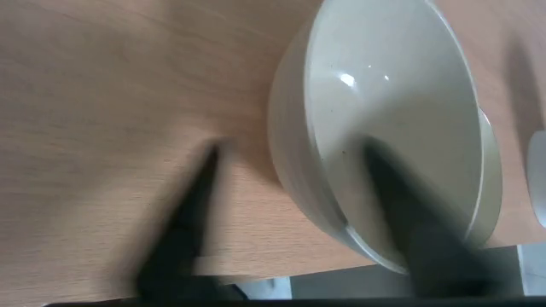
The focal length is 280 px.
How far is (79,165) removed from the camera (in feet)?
0.371

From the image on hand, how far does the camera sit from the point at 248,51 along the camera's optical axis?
0.165 m

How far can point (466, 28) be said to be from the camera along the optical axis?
0.365 meters

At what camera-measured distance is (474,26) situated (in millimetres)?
385

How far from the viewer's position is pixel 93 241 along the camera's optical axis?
0.113 metres

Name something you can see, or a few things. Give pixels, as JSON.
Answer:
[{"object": "deep cream bowl", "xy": [392, 85]}]

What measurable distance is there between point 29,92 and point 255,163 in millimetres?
104

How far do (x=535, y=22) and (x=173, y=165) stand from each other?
0.796 m

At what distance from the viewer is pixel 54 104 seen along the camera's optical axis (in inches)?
4.34

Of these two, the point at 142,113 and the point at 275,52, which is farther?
the point at 275,52

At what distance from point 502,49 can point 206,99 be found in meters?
0.525

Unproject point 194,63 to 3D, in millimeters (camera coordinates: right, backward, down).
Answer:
(-40, -146, -48)

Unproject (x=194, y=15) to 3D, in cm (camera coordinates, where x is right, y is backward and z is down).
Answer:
(-4.1, -14.8, -7.5)

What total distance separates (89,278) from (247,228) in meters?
0.075

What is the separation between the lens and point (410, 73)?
6.90 inches

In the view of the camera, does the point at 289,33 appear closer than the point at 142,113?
No

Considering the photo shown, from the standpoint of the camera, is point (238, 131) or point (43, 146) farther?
point (238, 131)

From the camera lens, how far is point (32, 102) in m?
0.107
